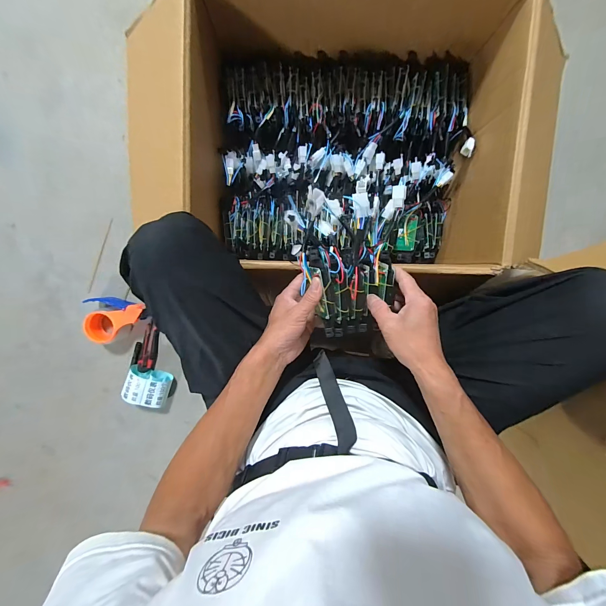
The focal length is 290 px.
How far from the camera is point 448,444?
0.37 m

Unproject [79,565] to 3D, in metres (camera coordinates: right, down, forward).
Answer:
(-0.194, 0.227, 0.254)

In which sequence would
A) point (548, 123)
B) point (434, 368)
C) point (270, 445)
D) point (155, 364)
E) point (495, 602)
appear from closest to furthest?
point (495, 602) → point (434, 368) → point (270, 445) → point (548, 123) → point (155, 364)

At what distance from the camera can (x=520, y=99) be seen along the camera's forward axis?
1.501 feet

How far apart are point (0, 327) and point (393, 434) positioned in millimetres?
1366

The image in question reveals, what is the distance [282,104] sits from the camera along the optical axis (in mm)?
602

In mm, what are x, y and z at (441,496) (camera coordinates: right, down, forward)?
(140, 195, 295)

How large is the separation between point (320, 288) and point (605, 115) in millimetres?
885

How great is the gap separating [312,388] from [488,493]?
0.795ft

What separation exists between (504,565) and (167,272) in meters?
0.42

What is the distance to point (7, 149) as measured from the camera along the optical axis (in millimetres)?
738

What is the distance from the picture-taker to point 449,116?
1.968ft

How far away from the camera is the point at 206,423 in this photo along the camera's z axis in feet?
1.29

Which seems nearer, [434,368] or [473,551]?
[473,551]

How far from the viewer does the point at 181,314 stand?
373 millimetres

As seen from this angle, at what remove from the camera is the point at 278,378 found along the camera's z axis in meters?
0.44

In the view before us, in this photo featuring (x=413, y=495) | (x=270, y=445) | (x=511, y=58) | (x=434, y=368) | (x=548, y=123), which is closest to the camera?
(x=413, y=495)

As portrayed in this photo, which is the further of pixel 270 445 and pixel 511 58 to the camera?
pixel 511 58

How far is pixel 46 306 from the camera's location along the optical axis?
82.8cm

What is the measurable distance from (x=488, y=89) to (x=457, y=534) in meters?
0.68

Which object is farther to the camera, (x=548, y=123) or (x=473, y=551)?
(x=548, y=123)

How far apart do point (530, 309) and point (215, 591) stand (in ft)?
1.31

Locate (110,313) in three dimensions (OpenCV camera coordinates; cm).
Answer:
(-50.4, 2.7, 76.7)
